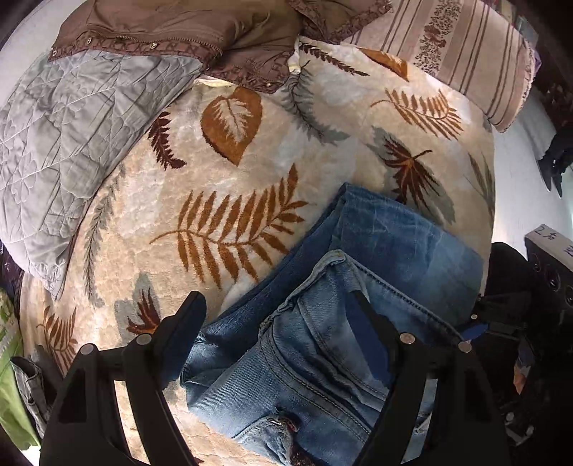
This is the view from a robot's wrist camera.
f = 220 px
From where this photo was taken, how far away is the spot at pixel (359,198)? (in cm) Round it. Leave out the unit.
19
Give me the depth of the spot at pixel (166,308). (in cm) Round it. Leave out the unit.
21
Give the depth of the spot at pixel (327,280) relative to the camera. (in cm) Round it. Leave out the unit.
14
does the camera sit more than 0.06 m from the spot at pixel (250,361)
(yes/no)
Yes.
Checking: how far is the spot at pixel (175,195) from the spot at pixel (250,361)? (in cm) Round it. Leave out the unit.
22
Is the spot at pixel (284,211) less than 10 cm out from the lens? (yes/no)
No.
